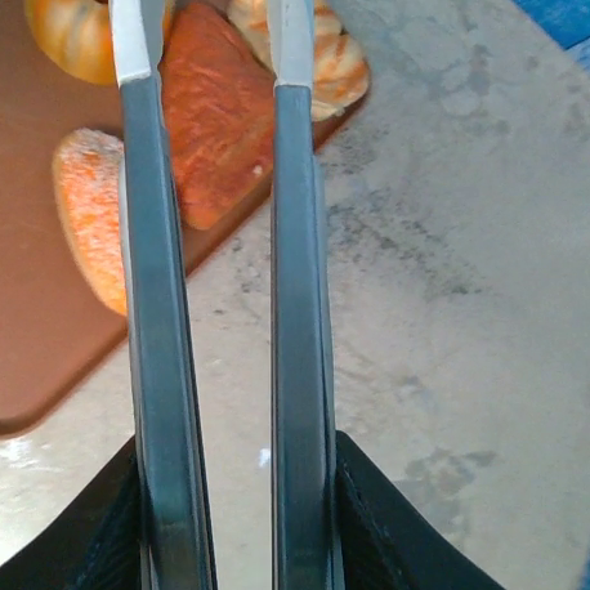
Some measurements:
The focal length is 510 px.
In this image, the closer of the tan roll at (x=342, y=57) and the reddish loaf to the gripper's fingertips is the reddish loaf.
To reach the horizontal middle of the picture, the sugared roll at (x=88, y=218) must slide right.
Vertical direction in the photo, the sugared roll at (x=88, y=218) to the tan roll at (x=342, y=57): up.
